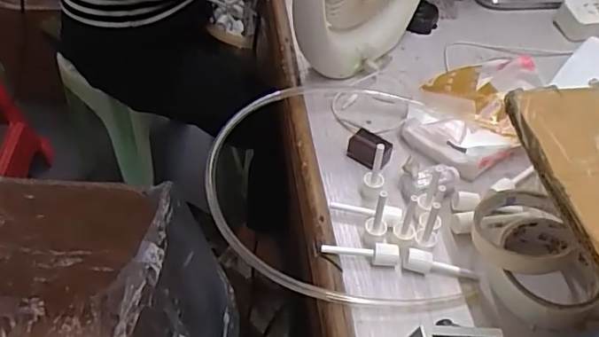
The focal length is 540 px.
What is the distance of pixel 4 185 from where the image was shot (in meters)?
0.837

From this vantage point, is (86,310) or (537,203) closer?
(537,203)

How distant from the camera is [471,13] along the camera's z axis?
73.0 cm

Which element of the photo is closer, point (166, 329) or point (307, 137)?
point (307, 137)

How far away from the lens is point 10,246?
3.000ft

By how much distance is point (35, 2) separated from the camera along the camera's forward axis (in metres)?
1.313

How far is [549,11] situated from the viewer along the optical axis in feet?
2.376

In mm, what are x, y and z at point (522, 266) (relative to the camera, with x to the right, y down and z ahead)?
(173, 76, 421)

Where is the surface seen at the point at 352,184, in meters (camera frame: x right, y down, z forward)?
(0.051, 0.016, 0.525)

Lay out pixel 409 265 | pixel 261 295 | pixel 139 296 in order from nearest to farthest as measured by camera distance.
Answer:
pixel 409 265, pixel 139 296, pixel 261 295

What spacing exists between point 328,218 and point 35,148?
1.181 m

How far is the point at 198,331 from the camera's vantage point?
86.9 cm

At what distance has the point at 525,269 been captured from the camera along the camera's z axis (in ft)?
1.382

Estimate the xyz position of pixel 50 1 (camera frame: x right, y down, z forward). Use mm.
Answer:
(-611, -409, 1326)

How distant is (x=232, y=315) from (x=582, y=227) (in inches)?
26.95

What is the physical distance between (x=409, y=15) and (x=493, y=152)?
0.761 ft

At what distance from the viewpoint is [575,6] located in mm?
688

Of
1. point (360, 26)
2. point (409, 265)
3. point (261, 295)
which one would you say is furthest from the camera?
point (261, 295)

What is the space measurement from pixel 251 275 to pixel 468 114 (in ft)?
2.412

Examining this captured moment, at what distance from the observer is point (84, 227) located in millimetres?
922

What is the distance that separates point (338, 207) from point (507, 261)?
0.490 feet

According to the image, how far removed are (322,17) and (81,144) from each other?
1175 millimetres

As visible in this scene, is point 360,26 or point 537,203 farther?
point 360,26
